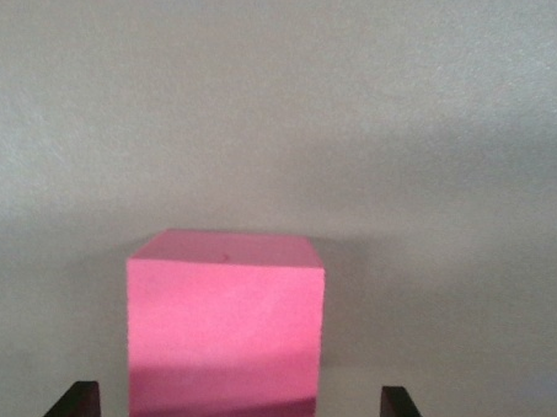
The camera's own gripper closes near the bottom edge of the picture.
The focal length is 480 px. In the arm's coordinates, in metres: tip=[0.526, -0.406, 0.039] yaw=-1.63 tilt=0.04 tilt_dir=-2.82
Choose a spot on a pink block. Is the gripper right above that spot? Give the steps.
Pink block: pixel (224, 306)
Going straight down, the gripper lands at: (240, 409)
Offset right in the picture: about -0.003 m
Offset up in the picture: about 0.041 m
Picture right, in the arm's axes = (cos(yaw), sin(yaw)) = (cos(-1.63), sin(-1.63)) = (-0.059, -0.998)
Picture up, in the arm's axes = (-sin(yaw), cos(yaw)) = (0.998, -0.059)
Move = offset right * picture right + offset up * picture up = -0.003 * (-0.059, -0.998) + 0.041 * (0.998, -0.059) = (0.041, 0.001) m
New position = tip + move = (0.526, -0.406) + (0.041, 0.001) = (0.567, -0.405) m
Distance to move = sqrt(0.041^2 + 0.001^2) = 0.041 m
Lined up (within 0.02 m)? 0.041 >= 0.02, so no
